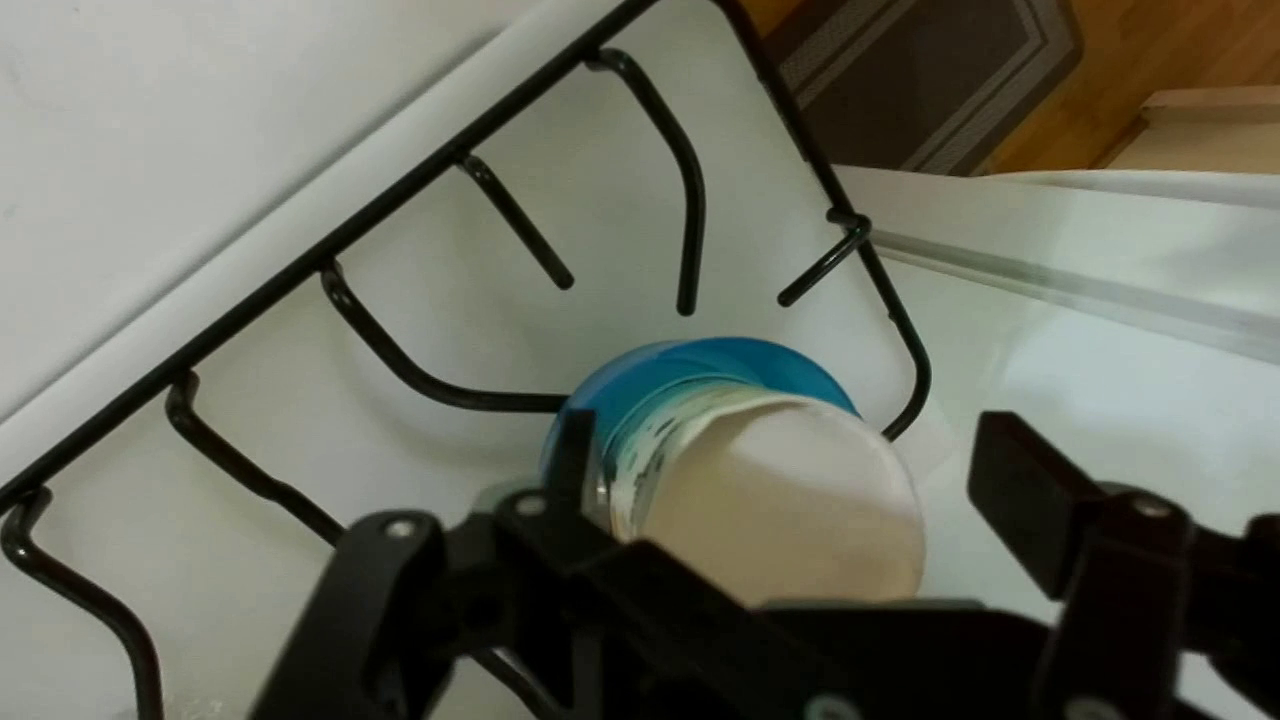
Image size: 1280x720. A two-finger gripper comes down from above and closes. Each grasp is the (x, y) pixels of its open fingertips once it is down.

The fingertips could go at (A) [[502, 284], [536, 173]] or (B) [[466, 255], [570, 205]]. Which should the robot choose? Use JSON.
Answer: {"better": "B", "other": "blocked"}

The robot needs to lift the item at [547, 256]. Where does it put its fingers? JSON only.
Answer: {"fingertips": [[477, 242], [541, 192]]}

